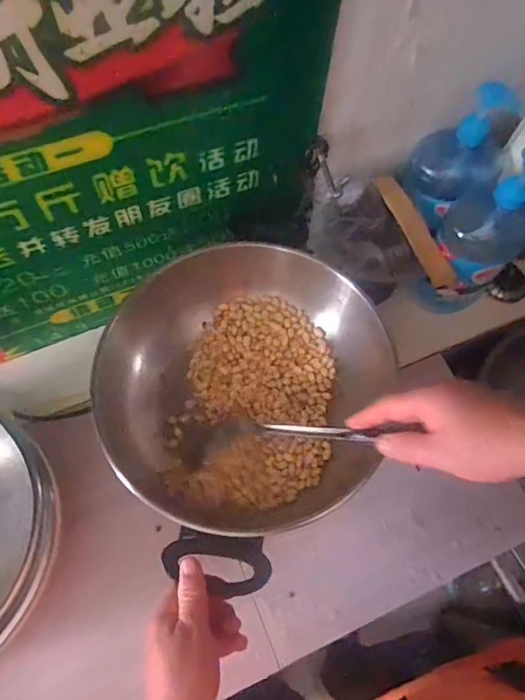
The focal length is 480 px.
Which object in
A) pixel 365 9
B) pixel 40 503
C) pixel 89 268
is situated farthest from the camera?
pixel 89 268

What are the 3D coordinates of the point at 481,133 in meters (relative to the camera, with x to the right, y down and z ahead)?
(0.265, -0.262, 0.576)

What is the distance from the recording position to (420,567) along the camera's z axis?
0.589 meters

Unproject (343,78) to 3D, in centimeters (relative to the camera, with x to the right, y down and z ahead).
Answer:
(8.2, -27.3, 47.8)

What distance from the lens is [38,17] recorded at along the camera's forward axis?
1.055ft

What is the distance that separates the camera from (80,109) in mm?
392

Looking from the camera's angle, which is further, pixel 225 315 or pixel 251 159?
pixel 225 315

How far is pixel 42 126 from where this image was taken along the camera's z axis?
393mm

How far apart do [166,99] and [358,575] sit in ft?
1.849

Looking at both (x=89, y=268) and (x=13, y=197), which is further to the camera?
(x=89, y=268)

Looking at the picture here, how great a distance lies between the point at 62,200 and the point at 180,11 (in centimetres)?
20.5

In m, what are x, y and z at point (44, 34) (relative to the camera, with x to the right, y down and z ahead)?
(-0.153, -0.221, 0.332)

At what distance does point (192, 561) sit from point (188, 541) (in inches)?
1.37

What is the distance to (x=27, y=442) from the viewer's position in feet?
1.700

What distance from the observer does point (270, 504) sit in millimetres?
513

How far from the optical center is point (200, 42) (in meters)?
0.383

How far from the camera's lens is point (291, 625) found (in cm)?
56.3

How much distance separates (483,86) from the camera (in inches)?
21.14

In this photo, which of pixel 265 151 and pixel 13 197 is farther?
pixel 265 151

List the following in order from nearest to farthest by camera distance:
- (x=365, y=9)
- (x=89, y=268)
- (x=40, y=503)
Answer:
(x=365, y=9) < (x=40, y=503) < (x=89, y=268)

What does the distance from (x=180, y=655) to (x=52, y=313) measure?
0.445m

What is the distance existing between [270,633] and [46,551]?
0.270 m

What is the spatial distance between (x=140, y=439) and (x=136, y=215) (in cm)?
25.1
